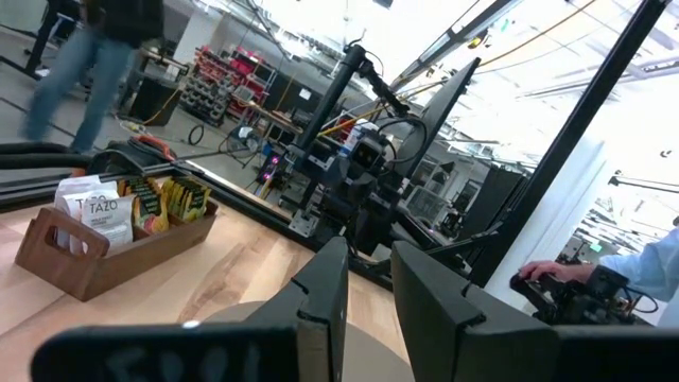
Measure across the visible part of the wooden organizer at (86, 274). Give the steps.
Physical size ≈ 19.7 cm
Opposite edges: (16, 256), (187, 249)
Size in the image = sqrt((187 - 16)^2 + (256 - 249)^2) = 171 px
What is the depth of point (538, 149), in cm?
442.1
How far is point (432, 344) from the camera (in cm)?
7.3
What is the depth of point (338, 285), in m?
0.076
